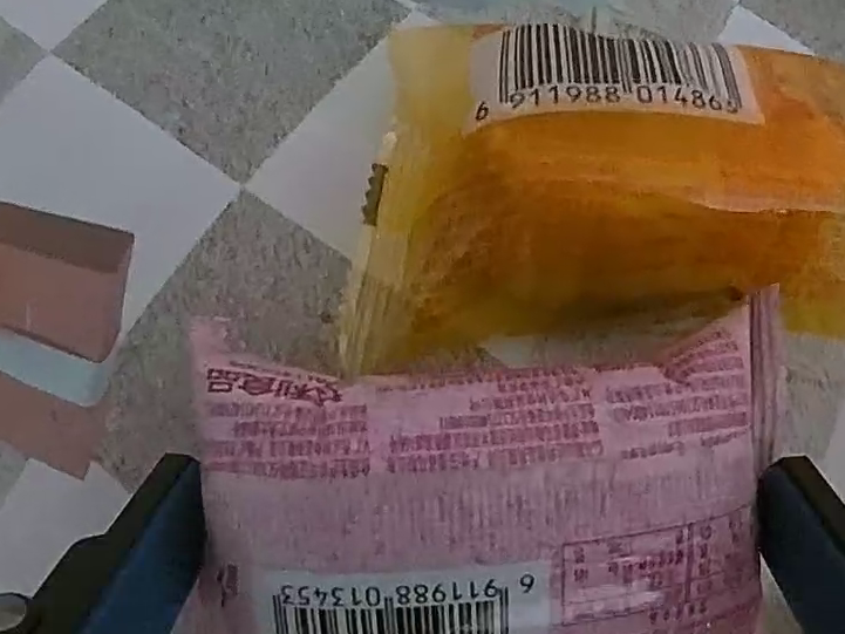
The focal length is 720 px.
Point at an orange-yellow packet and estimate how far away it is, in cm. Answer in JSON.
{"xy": [558, 177], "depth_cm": 10.8}
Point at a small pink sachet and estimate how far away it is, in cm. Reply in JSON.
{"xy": [402, 532], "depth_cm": 9.4}
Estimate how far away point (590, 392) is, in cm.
10.4
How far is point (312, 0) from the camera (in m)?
0.162
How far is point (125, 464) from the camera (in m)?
0.116
